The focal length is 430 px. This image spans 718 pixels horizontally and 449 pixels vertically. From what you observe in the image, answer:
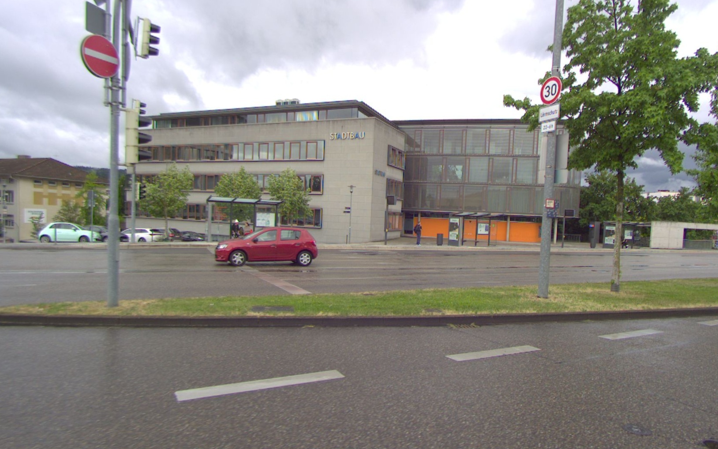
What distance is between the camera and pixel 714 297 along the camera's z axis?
9.74m

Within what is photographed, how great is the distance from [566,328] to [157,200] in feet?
98.8

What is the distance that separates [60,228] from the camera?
99.9 ft

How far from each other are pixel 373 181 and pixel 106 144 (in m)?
35.2

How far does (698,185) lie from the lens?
1414 cm

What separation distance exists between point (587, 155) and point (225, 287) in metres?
9.72

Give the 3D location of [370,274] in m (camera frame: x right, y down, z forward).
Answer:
(0.37, 1.59, 14.13)

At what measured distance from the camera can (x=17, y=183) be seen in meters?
64.7

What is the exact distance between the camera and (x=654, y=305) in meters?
8.62

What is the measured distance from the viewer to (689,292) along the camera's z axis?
10620 millimetres

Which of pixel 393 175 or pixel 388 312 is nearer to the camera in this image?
pixel 388 312

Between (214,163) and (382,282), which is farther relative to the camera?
(214,163)

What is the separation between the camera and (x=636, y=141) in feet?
33.8

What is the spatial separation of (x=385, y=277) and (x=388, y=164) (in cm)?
3244

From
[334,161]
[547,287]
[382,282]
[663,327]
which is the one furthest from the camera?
[334,161]

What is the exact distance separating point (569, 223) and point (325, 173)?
40.1 meters

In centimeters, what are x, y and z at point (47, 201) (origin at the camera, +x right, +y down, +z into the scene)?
(-4738, -323, 6839)

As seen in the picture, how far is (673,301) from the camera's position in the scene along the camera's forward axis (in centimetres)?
909

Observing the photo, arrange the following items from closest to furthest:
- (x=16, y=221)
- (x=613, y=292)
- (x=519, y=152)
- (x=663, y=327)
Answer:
(x=663, y=327)
(x=613, y=292)
(x=519, y=152)
(x=16, y=221)

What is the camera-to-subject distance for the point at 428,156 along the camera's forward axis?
172 ft

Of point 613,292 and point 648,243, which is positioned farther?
point 648,243

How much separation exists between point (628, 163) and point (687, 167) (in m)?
5.22

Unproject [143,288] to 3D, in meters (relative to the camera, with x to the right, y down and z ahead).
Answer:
(-4.72, 1.35, 9.71)
